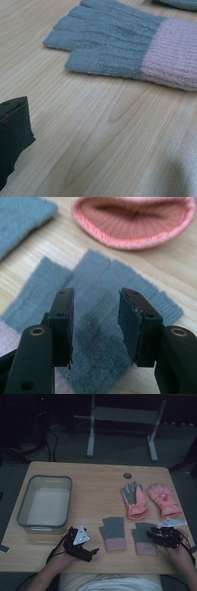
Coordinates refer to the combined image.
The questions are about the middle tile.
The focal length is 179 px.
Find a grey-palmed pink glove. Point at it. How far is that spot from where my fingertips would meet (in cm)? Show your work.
Where the fingertips would meet: pixel (93, 305), depth ≈ 11.2 cm
Grey-palmed pink glove: pixel (135, 217), depth ≈ 15.5 cm
Ahead = object depth - fingertip depth = 15.5 - 11.2 = 4.3 cm
Right of the fingertips ≈ 4.1 cm
Down from the fingertips ≈ -7.5 cm
Distance = √(ahead² + right² + down²) = √(4.3² + 4.1² + (-7.5)²) = 9.6 cm
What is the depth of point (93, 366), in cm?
10.2
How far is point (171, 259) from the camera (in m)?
0.17
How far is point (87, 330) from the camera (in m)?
0.10
